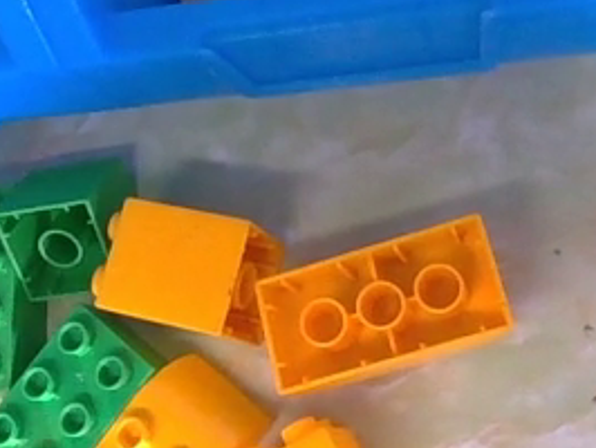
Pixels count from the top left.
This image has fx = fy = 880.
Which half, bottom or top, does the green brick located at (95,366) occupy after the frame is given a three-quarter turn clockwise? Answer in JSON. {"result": "bottom"}
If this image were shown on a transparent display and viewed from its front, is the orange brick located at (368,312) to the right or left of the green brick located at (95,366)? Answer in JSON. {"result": "right"}
